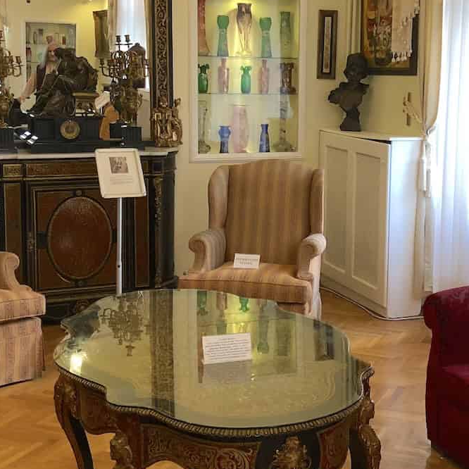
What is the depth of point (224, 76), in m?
6.445
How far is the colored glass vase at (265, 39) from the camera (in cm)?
656.6
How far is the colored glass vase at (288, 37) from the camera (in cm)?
662.1
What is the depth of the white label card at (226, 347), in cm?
309.8
